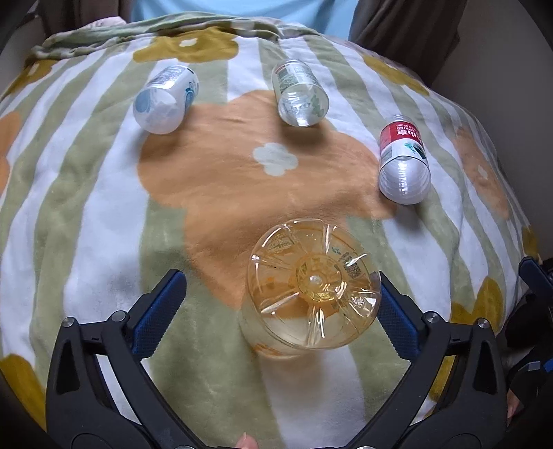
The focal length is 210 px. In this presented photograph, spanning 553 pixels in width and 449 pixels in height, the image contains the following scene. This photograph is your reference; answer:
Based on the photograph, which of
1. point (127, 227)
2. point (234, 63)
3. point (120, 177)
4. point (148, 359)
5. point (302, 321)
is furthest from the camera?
point (234, 63)

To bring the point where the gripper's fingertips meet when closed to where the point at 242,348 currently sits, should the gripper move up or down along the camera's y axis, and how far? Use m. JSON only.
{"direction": "down", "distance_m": 0.054}

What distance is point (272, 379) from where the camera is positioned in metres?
0.11

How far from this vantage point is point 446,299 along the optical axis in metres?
0.15

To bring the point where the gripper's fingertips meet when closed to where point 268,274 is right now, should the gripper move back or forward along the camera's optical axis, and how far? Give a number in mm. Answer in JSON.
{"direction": "back", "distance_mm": 50}

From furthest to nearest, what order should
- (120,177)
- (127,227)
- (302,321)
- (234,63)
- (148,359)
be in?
(234,63), (120,177), (127,227), (148,359), (302,321)

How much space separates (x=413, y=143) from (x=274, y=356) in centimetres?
23.7

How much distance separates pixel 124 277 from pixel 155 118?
0.16 metres

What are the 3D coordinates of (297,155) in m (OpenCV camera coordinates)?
(0.023, -0.061, 0.222)

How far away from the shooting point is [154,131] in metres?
0.19

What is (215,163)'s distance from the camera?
0.19 meters

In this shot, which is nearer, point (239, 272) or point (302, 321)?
point (302, 321)

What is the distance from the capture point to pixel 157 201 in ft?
0.51

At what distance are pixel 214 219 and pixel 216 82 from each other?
0.24 metres

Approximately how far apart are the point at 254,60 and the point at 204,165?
0.30 metres

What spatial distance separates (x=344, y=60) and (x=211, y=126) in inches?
15.66

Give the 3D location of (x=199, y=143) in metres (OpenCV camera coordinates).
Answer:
(-0.079, -0.071, 0.201)

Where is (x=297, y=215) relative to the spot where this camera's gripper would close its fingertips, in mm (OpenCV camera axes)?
(18, -32, 45)

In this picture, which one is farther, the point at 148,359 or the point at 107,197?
the point at 107,197

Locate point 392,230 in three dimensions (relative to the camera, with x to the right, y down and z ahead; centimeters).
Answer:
(11.5, 1.9, 18.8)

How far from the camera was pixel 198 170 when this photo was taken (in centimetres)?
18.2

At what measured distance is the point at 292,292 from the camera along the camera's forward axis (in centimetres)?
7.7

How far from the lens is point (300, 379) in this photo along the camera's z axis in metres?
0.11

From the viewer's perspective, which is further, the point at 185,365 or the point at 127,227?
the point at 127,227

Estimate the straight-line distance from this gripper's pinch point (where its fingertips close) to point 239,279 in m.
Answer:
0.03

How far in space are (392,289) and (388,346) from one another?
0.08 metres

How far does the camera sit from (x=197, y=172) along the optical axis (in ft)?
0.59
